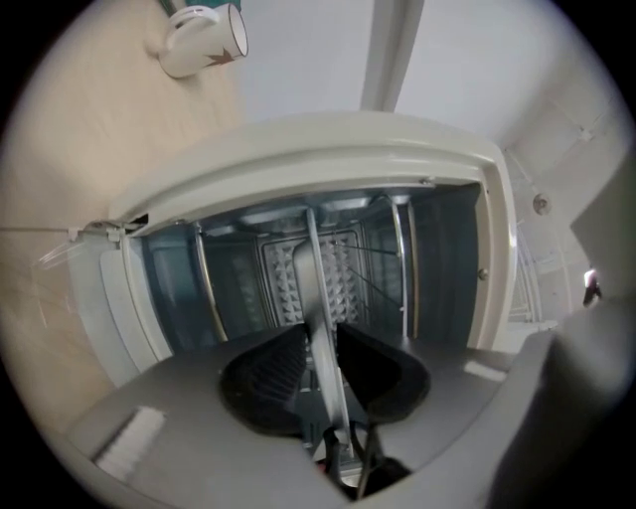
How far away does the baking tray at (316, 289) sit from the point where this was shot, in centimeters? Write numbers in words.
ten centimetres
What's the length of the vector from point (345, 200) to the baking tray at (316, 289), in centimeters? Write numbers in words.
six centimetres
What's the depth to point (414, 301), in centimeters? Write numbers in words.
thirteen centimetres
please estimate depth for point (330, 193)
In centimeters, please. Write numbers in words.
seven centimetres
